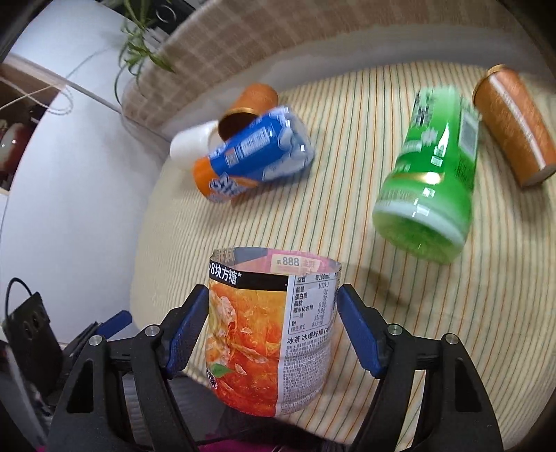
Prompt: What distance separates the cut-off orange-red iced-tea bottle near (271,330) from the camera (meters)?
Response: The depth is 0.087 m.

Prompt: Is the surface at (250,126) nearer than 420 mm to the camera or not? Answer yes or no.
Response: yes

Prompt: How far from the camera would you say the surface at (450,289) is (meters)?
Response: The depth is 0.107 m.

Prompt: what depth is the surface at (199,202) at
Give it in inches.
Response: The camera is 12.0 in from the surface at (199,202).

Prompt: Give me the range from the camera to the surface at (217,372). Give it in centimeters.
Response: Maybe 9.2 cm.

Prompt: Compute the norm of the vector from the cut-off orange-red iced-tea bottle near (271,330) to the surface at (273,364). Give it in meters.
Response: Looks like 0.018 m.

